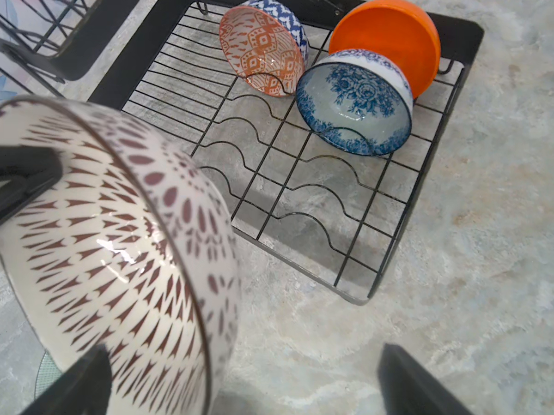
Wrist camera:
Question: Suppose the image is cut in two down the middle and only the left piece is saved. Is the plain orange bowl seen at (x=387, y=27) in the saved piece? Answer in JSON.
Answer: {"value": "no"}

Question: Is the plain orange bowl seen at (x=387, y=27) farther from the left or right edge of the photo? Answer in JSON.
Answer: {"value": "left"}

